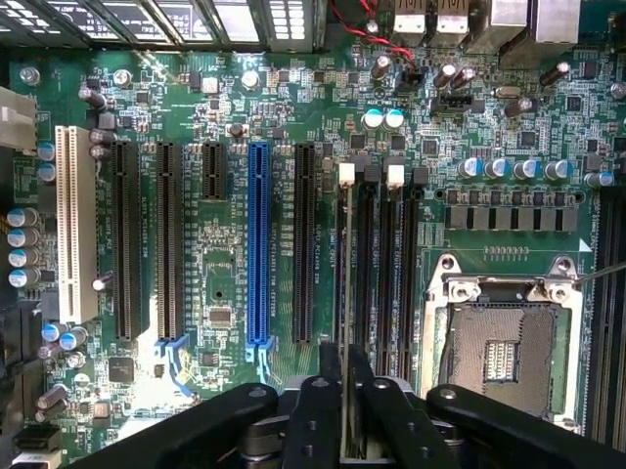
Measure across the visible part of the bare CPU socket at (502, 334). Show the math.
Actual size ≈ 7.7 cm
Edge pixels: (423, 330), (580, 339)
Size in the image = √((580 - 423)² + (339 - 330)²) = 157 px
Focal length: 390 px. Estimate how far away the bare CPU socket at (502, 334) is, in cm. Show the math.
Depth = focal length × actual size / size in the image = 390 × 7.7 / 157 = 19.1 cm
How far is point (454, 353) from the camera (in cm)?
18.2
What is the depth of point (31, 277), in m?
0.174
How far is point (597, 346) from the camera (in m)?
0.184
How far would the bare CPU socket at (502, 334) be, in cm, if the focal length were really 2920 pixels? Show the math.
Depth = focal length × actual size / size in the image = 2920 × 7.7 / 157 = 143.2 cm
